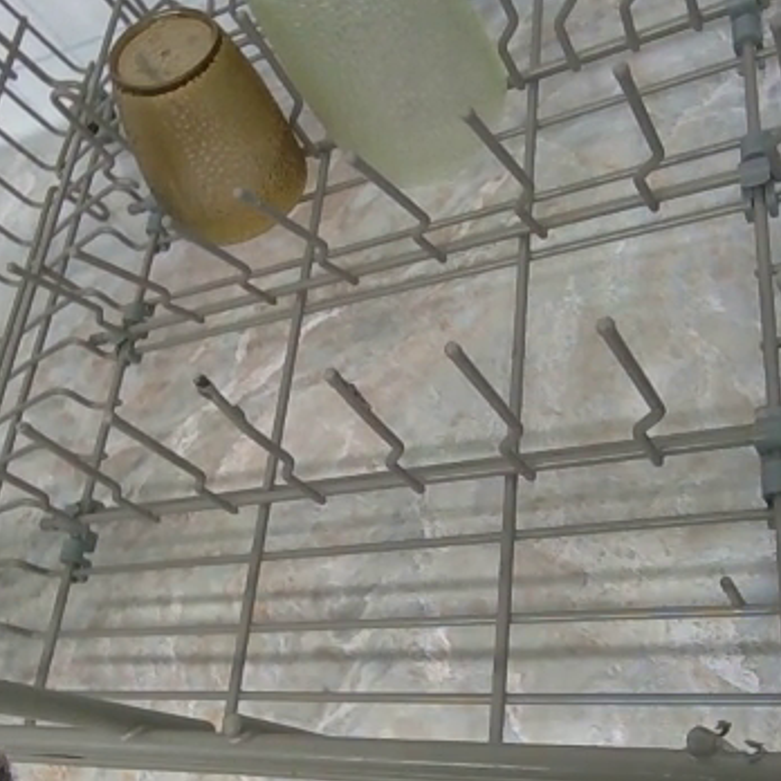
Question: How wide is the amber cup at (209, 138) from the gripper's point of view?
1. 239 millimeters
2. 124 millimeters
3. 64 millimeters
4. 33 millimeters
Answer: 3

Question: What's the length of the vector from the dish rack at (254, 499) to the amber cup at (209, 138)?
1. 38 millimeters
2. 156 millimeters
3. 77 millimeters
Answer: 2

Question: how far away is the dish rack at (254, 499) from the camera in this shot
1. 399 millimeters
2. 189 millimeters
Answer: 1

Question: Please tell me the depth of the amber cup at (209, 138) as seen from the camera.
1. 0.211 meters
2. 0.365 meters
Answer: 2

